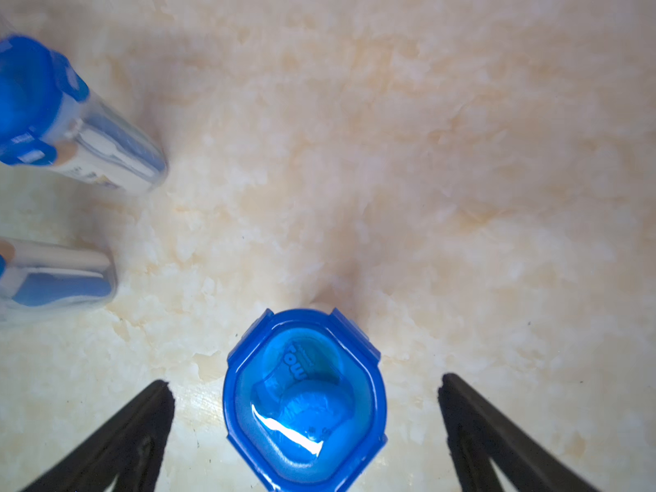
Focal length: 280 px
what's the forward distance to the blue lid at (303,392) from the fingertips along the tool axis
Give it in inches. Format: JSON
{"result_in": 1.3}
